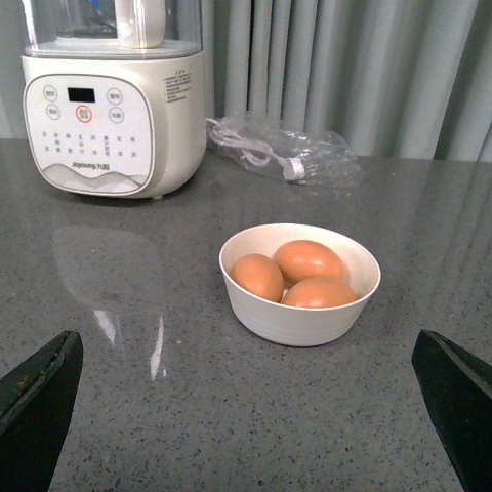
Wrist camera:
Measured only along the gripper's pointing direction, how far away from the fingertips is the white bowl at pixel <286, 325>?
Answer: 13.6 centimeters
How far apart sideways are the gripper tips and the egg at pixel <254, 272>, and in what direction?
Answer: right 2.7 centimeters
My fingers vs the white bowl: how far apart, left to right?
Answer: right 4.5 centimeters
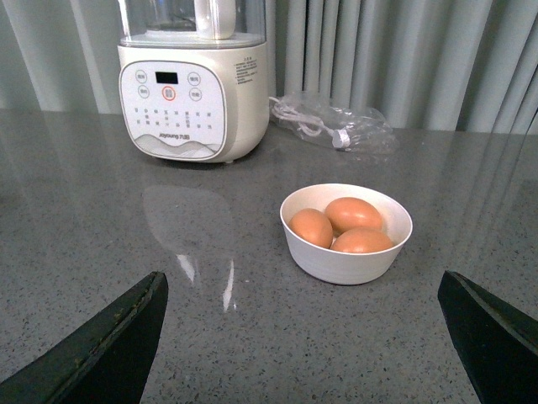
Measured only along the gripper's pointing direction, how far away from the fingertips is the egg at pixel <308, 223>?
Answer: 17.7 centimeters
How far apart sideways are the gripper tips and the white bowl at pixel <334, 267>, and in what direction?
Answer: right 4.5 centimeters
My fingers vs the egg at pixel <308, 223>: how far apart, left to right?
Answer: right 2.7 centimeters
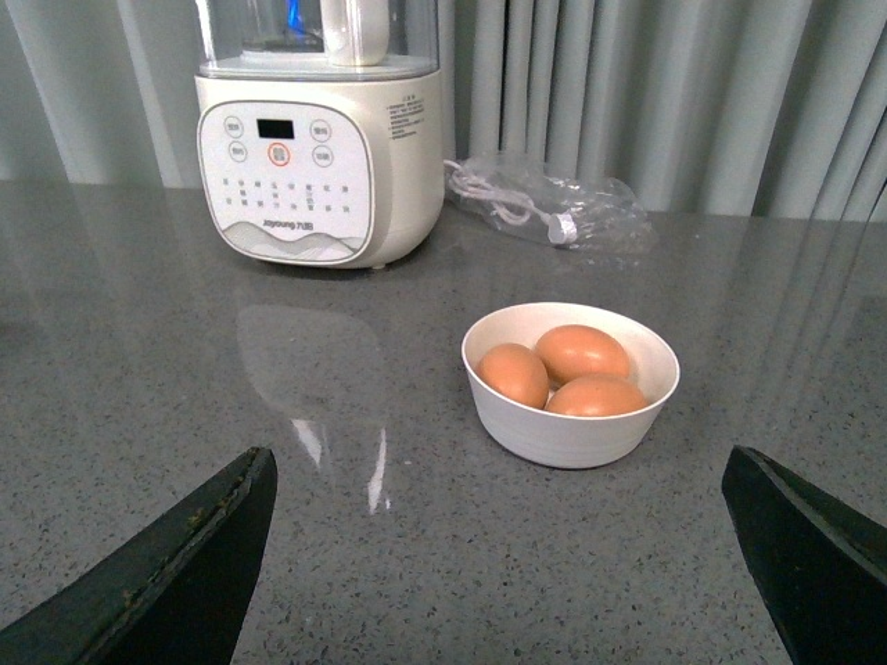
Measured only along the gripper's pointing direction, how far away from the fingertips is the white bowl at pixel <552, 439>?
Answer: 13.5 centimeters
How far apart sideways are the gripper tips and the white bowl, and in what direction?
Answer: right 4.5 centimeters
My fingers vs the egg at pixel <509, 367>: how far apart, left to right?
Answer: right 2.7 centimeters
